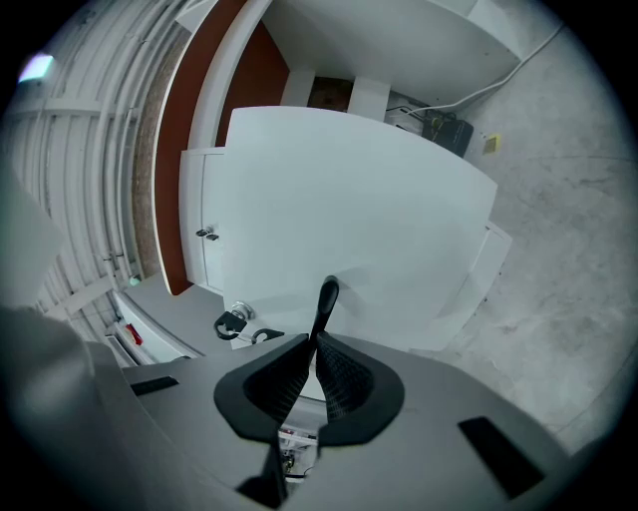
The real-world distance between the point at (339, 371) and the point at (208, 348) is approximately sixty-seven centimetres.
Taking depth into account, the point at (339, 362) and the point at (345, 353) are one centimetre apart.
The camera sees the point at (382, 378) at a depth of five centimetres.
